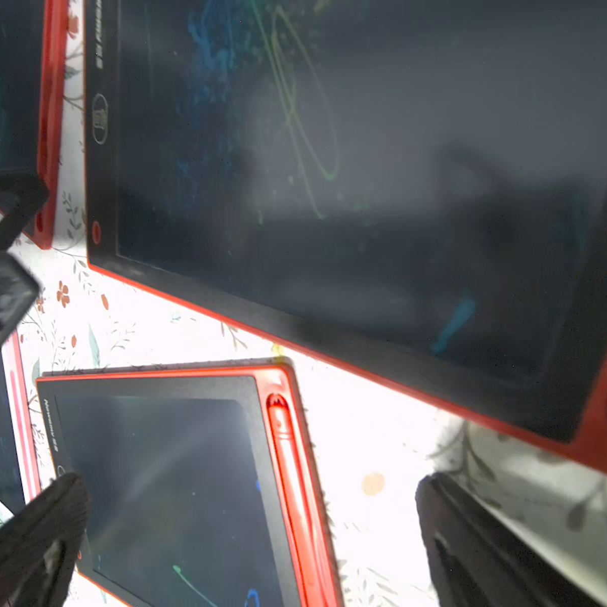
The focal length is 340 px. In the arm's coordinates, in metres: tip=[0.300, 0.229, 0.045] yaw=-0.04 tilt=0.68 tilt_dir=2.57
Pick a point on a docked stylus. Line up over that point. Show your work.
Docked stylus: at (283, 451)
Where the gripper would land: (315, 436)
Error right in the image ≈ -0.012 m
Error up in the image ≈ -0.008 m
Image right, in the arm's axes = (cos(yaw), sin(yaw)) = (cos(-0.04), sin(-0.04)) = (0.999, -0.040)
Image up, in the arm's axes = (-sin(yaw), cos(yaw)) = (0.040, 0.999)
Move = error right × image right + error up × image up = -0.012 × (0.999, -0.040) + (-0.008) × (0.040, 0.999) = (-0.012, -0.008) m
New position = tip + move = (0.300, 0.229) + (-0.012, -0.008) = (0.288, 0.221) m
Length of the move = √((-0.012)² + (-0.008)²) = 0.014 m
Lined up before the move (within 0.02 m)? 0.014 < 0.02, so yes
